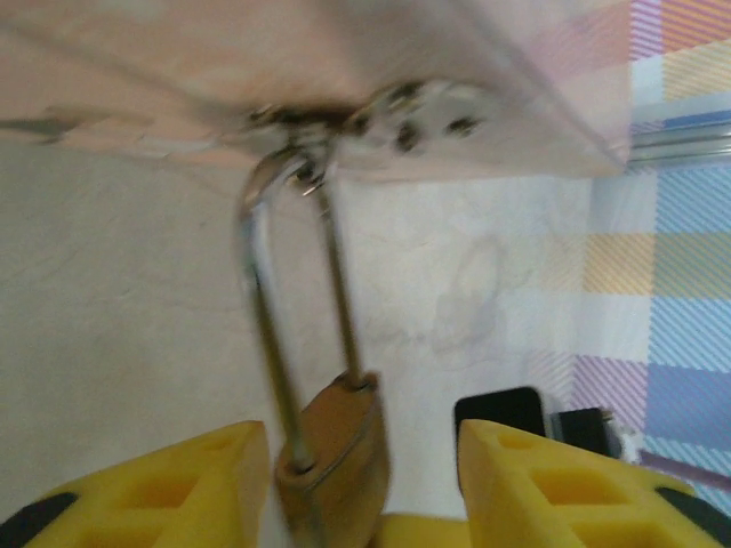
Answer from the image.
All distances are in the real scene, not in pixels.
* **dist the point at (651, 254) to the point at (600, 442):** 0.53 metres.
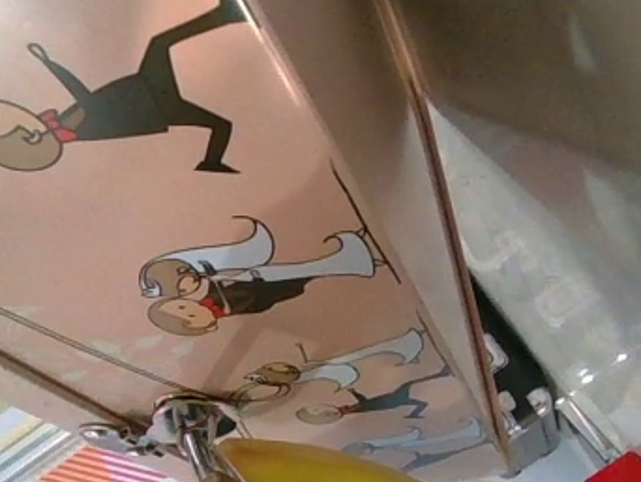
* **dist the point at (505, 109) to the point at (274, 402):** 0.14 metres.
